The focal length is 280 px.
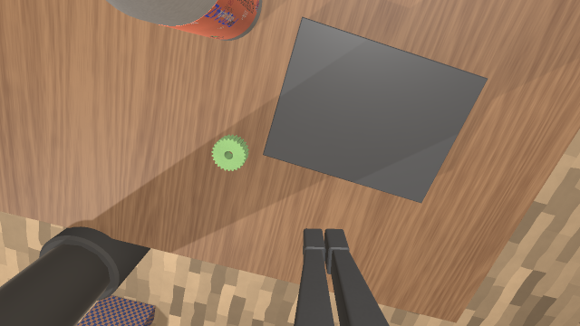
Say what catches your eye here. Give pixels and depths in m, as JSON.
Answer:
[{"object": "gear", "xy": [227, 157], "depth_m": 0.262}, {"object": "box", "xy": [368, 110], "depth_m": 0.219}]

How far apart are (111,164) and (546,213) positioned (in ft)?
4.738

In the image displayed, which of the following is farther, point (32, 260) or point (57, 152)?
point (32, 260)

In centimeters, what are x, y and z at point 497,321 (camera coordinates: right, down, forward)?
(95.3, 72.8, 128.7)

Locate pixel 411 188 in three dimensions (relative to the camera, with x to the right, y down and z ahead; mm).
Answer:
(104, 22, 239)

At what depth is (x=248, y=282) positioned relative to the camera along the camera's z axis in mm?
1292

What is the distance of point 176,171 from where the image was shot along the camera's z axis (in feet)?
0.927

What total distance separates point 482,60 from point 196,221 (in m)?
0.308

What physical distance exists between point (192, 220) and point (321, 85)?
0.647ft

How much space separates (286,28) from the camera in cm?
23.2

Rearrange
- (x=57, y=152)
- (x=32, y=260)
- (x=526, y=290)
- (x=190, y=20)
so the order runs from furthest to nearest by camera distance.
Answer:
(x=32, y=260)
(x=526, y=290)
(x=57, y=152)
(x=190, y=20)

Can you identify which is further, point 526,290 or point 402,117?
point 526,290

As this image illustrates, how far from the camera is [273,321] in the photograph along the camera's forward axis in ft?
4.475

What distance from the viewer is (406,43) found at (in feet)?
0.758

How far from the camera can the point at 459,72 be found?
206 mm

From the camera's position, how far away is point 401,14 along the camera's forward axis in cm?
22.4

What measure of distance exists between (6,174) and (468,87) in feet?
1.461

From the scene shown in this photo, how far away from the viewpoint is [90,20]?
23.9 centimetres
